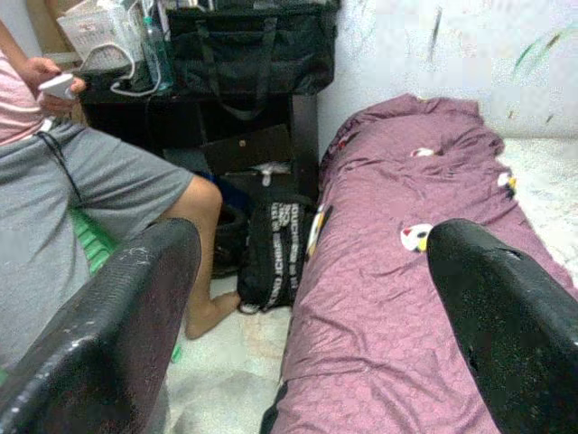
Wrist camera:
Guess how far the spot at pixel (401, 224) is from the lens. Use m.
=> About 0.792 metres from the camera.
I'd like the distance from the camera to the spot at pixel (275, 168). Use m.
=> It's 1.138 metres away.
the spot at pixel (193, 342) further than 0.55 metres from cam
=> yes
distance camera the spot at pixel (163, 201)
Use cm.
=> I'd say 82.4 centimetres.
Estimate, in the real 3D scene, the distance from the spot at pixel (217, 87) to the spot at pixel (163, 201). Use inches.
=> Around 14.0 inches.
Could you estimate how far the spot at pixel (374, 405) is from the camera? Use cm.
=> I'd say 44.9 centimetres.
